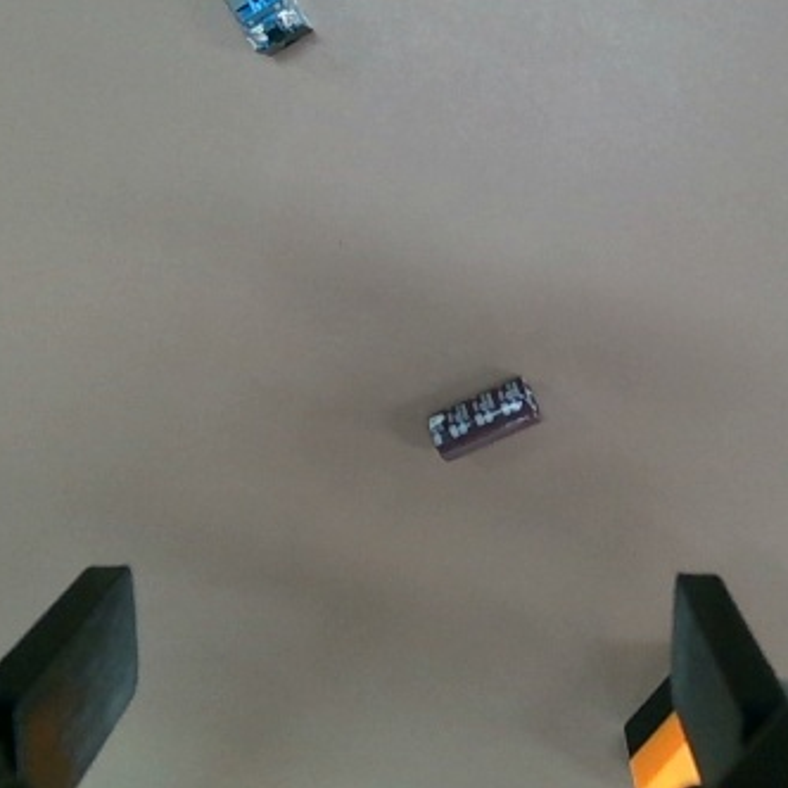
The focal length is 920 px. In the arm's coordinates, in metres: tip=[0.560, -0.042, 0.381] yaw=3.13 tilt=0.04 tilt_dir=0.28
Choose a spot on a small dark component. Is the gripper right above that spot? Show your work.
Small dark component: at (501, 411)
Spot straight below the gripper: (472, 281)
Error right in the image ≈ 0.017 m
Error up in the image ≈ -0.073 m
Image right, in the arm's axes = (cos(yaw), sin(yaw)) = (cos(3.13), sin(3.13)) = (-1.000, 0.012)
Image up, in the arm's axes = (-sin(yaw), cos(yaw)) = (-0.012, -1.000)
Move = error right × image right + error up × image up = 0.017 × (-1.000, 0.012) + (-0.073) × (-0.012, -1.000) = (-0.016, 0.073) m
Goal = tip + move = (0.560, -0.042) + (-0.016, 0.073) = (0.544, 0.031) m
Length of the move = √((-0.016)² + 0.073²) = 0.075 m
Lined up (within 0.02 m)? 0.075 ≥ 0.02, so no
